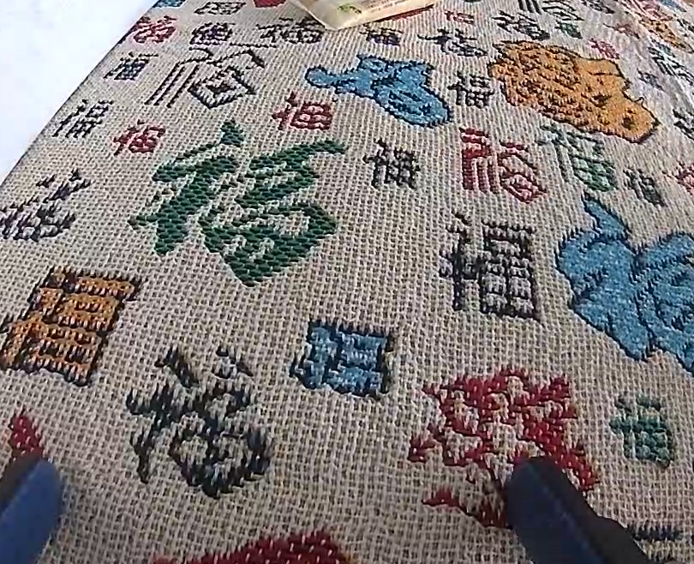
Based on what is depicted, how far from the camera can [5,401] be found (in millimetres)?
109

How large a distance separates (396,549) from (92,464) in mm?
69

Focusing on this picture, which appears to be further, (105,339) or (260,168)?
(260,168)

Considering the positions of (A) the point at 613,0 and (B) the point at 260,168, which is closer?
(B) the point at 260,168

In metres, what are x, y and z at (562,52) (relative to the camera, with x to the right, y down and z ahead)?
(0.123, -0.128, 0.259)

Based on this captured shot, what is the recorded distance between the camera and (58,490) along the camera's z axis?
0.094m

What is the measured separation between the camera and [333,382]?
0.123 metres

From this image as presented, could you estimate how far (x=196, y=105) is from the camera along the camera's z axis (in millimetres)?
190

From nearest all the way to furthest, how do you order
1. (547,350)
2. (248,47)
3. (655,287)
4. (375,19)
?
(547,350) < (655,287) < (248,47) < (375,19)

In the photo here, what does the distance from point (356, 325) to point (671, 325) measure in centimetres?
10.2

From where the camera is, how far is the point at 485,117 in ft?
0.667

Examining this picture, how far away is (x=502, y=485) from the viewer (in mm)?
111

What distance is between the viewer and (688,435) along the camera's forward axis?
0.398ft

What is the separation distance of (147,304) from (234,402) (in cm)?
3.7

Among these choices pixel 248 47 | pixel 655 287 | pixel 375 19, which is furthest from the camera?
pixel 375 19

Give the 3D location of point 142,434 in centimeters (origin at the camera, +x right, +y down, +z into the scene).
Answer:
(-4.6, 3.4, 10.9)

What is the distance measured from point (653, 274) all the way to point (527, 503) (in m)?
0.101

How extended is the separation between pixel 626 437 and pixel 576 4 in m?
0.333

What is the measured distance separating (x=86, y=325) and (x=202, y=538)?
6.4cm

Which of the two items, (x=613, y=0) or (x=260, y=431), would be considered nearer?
(x=260, y=431)

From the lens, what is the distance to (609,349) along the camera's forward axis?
0.136 meters

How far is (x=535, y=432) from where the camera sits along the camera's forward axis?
0.120 metres

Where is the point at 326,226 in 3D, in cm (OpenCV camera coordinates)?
(-0.6, -1.6, 15.4)
